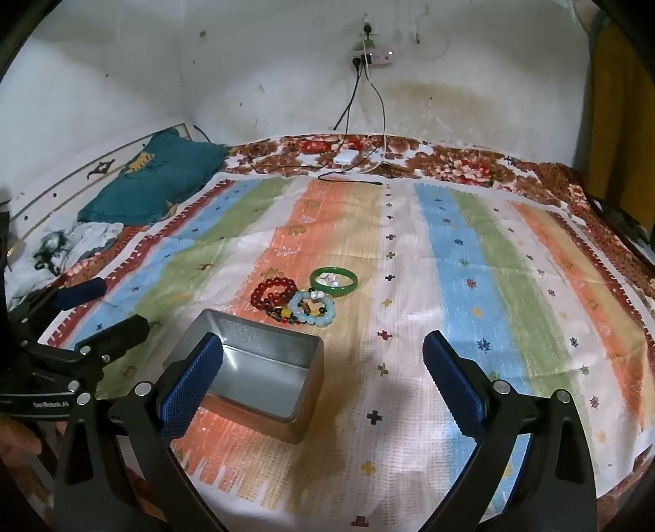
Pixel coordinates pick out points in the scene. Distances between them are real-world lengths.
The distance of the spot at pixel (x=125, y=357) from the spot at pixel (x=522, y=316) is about 60.6 cm.
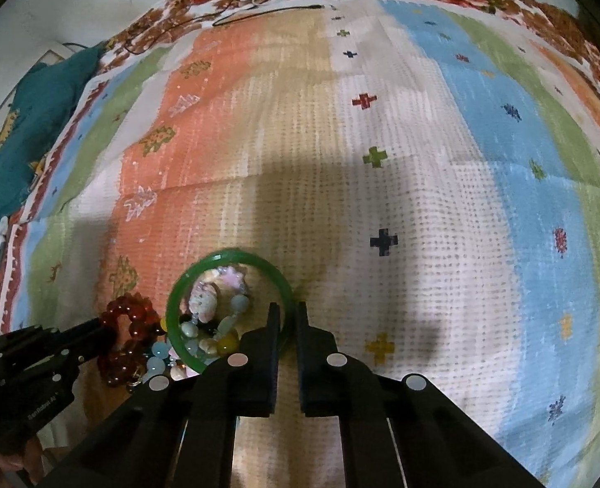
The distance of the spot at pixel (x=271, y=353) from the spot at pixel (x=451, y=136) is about 17.8 cm.
